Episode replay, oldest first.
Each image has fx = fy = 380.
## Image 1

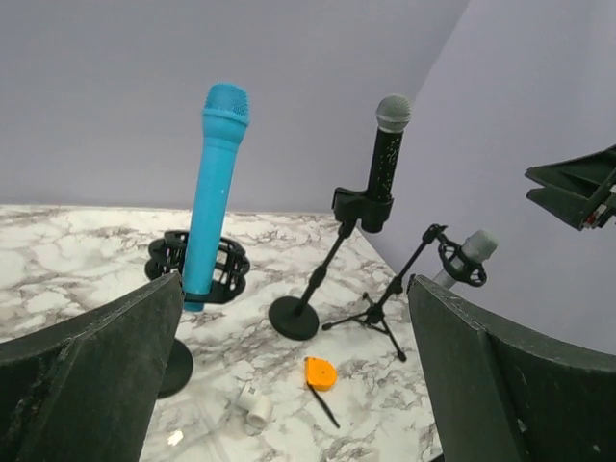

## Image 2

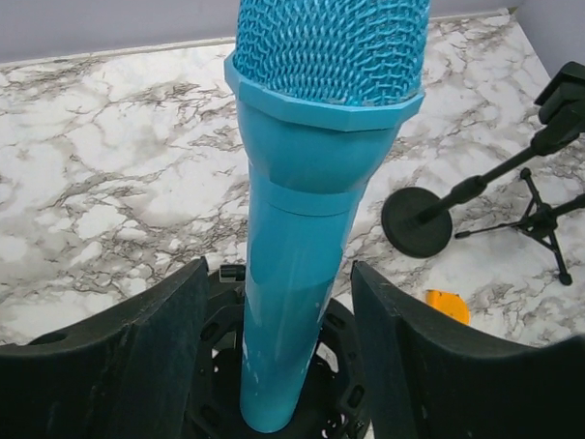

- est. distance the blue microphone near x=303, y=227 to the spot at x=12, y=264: 477mm
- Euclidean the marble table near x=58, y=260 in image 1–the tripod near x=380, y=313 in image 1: 636mm
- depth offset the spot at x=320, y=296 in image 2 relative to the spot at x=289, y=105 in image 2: 53mm
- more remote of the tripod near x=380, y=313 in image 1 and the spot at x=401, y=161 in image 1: the spot at x=401, y=161 in image 1
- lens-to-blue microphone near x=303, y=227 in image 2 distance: 107mm
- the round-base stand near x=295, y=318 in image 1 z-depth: 778mm
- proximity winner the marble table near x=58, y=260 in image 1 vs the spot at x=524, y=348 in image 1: the spot at x=524, y=348 in image 1
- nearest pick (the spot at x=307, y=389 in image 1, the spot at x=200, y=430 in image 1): the spot at x=200, y=430 in image 1
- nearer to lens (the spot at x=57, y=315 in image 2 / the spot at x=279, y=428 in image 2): the spot at x=279, y=428 in image 2
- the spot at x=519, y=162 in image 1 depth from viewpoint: 867mm
